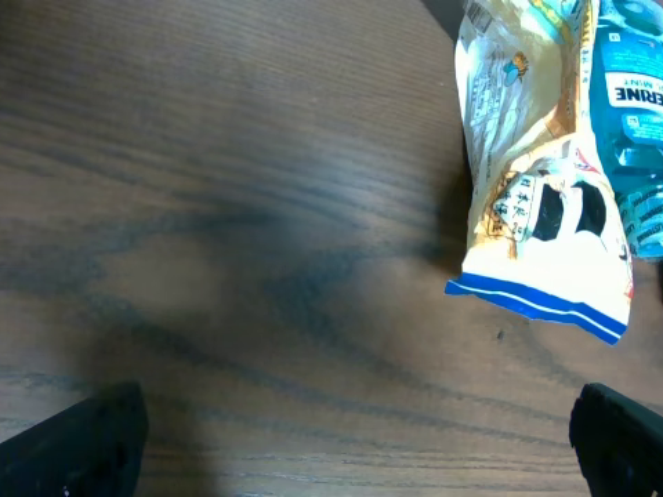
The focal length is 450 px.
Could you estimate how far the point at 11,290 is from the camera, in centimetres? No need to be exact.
17
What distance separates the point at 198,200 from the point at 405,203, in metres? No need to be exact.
0.10
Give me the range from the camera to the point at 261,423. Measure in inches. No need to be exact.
7
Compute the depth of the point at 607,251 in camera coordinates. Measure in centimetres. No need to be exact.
18
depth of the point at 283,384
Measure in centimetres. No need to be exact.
18
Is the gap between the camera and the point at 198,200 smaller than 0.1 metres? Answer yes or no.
no
